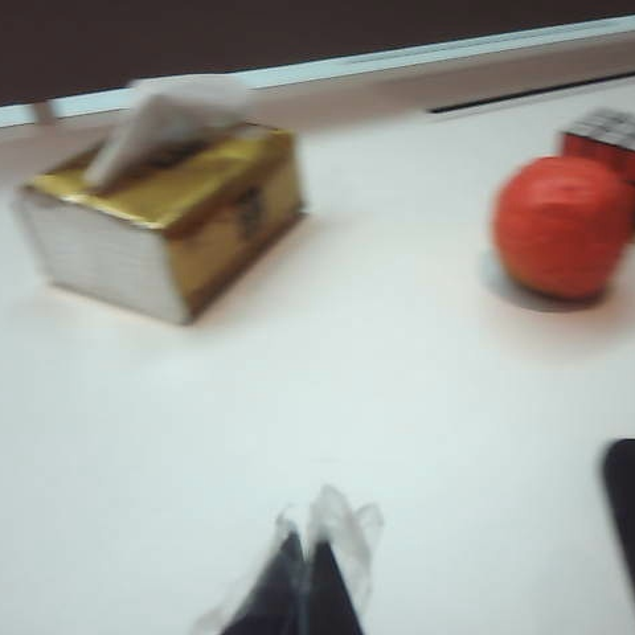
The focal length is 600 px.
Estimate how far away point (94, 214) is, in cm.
29.4
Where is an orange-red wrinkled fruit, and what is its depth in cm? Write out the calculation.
Position in the image: (565, 212)
Opposite edges: (529, 287), (592, 160)
Span in the image = sqrt((592 - 529)^2 + (287 - 160)^2) = 142 px
True span ≈ 7.0 cm
Depth = focal length * true span / span in the image = 600 * 7.0 / 142 = 29.6 cm
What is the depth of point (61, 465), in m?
0.248
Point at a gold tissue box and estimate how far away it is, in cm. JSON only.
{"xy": [154, 244], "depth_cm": 28.7}
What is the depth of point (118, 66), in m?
0.525
